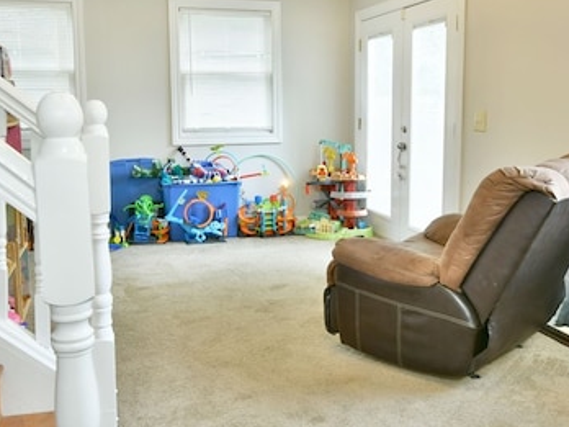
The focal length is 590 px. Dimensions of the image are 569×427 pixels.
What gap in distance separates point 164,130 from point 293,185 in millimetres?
1395

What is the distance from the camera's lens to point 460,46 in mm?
3975

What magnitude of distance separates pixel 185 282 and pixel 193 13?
275 cm

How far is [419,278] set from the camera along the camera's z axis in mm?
2506

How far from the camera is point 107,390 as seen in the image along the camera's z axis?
213 centimetres

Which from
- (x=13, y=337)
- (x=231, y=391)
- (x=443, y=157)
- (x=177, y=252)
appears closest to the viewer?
(x=13, y=337)

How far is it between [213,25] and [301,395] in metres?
4.13

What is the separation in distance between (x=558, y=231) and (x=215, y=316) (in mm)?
1969

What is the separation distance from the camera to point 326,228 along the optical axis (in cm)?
558

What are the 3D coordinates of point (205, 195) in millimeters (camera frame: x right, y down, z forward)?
(-721, -172, 5508)

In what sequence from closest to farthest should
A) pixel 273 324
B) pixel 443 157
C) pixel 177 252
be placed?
pixel 273 324 < pixel 443 157 < pixel 177 252

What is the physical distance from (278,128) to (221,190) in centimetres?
92

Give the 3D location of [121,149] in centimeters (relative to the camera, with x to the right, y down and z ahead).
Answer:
(-151, -60, 564)

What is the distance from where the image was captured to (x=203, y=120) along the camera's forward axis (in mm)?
5795

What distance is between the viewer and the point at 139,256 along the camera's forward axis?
16.4 ft

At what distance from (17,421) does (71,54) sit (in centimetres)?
407

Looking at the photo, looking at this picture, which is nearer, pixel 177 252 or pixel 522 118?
pixel 522 118

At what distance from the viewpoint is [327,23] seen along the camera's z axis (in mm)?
5930

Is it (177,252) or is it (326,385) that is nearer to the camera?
(326,385)

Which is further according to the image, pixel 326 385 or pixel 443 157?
pixel 443 157

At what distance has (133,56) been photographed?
5516 mm

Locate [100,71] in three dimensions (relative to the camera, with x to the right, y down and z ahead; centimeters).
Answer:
(-167, -130, 546)

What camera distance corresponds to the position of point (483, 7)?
3.73 metres
